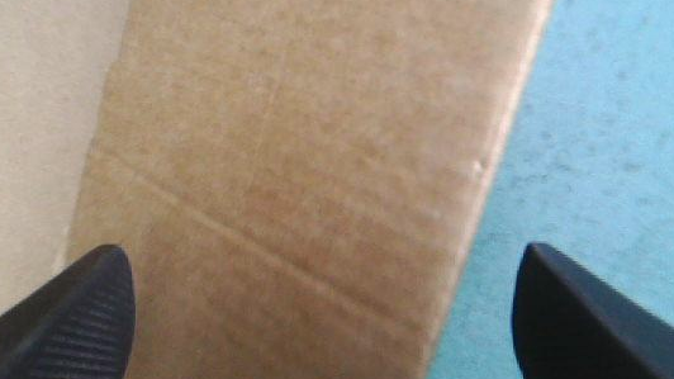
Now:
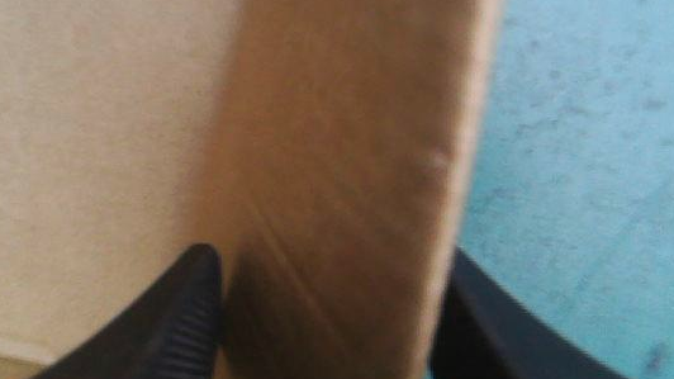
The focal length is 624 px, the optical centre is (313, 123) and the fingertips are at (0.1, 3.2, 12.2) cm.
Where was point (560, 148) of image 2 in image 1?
[549, 200]
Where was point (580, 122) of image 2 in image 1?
[568, 178]
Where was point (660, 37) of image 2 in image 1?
[637, 109]
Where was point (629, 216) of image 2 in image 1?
[609, 265]
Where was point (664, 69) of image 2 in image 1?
[640, 136]
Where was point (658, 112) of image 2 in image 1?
[635, 173]
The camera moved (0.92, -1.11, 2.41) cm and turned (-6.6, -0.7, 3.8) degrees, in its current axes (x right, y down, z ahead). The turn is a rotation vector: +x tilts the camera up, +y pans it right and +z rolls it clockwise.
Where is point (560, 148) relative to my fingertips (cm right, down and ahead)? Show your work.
Same point in image 1: (549, 200)
Lens distortion: small
Without the rotation = (549, 200) rotated by (6.6, 0.7, -3.8) degrees = (558, 112)
Parallax in y = 112 − 148 = -36 px
Pixels from centre = 112 − 123 = -11 px
Depth = (focal length × move down − pixels from centre × move ahead) / parallax = (624 × (-1.11) − (-11) × 2.41) / (-36) = (-692.64 − (-26.51)) / (-36) = -666.13 / (-36) = 18.5 cm
Right of the camera = (x − centre x) × depth / focal length = (560 − 313) × 18.5 / 624 = 7.3 cm
Down from the camera = (y − centre y) × depth / focal length = (148 − 123) × 18.5 / 624 = 0.7 cm
From the fingertips = (right, down, depth) − fingertips = (7.3, 0.7, 18.5) − (0.1, 3.2, 12.2) = (7.2, -2.5, 6.3) cm
Is that point where the fingertips would close? no
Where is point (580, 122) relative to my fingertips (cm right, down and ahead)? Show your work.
Same point in image 1: (568, 178)
Lens distortion: small
Without the rotation = (568, 178) rotated by (6.6, 0.7, -3.8) degrees = (577, 89)
Parallax in y = 89 − 122 = -33 px
Pixels from centre = 89 − 123 = -34 px
Depth = (focal length × move down − pixels from centre × move ahead) / parallax = (624 × (-1.11) − (-34) × 2.41) / (-33) = (-692.64 − (-81.94)) / (-33) = -610.7 / (-33) = 18.5 cm
Right of the camera = (x − centre x) × depth / focal length = (580 − 313) × 18.5 / 624 = 7.9 cm
Down from the camera = (y − centre y) × depth / focal length = (122 − 123) × 18.5 / 624 = 0.0 cm
From the fingertips = (right, down, depth) − fingertips = (7.9, 0.0, 18.5) − (0.1, 3.2, 12.2) = (7.8, -3.2, 6.3) cm
Is that point where the fingertips would close? no
